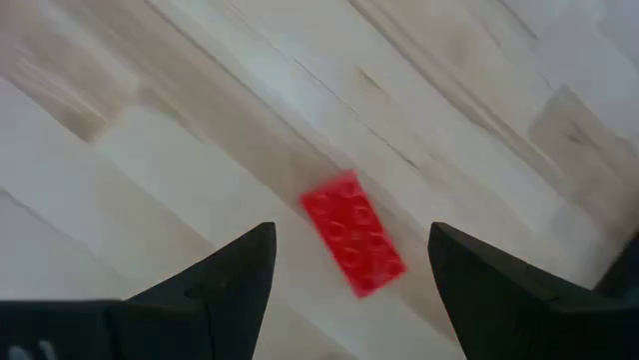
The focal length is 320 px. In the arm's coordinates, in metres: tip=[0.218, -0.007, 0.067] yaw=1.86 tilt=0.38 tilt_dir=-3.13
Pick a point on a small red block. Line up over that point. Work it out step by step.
Small red block: at (352, 247)
Where the gripper would land: (331, 219)
Offset right in the image ≈ 0.011 m
Offset up in the image ≈ -0.015 m
Image right, in the arm's axes = (cos(yaw), sin(yaw)) = (cos(1.86), sin(1.86)) = (-0.285, 0.958)
Image up, in the arm's axes = (-sin(yaw), cos(yaw)) = (-0.958, -0.285)
Move = offset right × image right + offset up × image up = 0.011 × (-0.285, 0.958) + (-0.015) × (-0.958, -0.285) = (0.011, 0.015) m
Target = tip + move = (0.218, -0.007) + (0.011, 0.015) = (0.229, 0.008) m
Length of the move = √(0.011² + 0.015²) = 0.019 m
Lined up to begin with (within 0.02 m)? 0.019 < 0.02, so yes
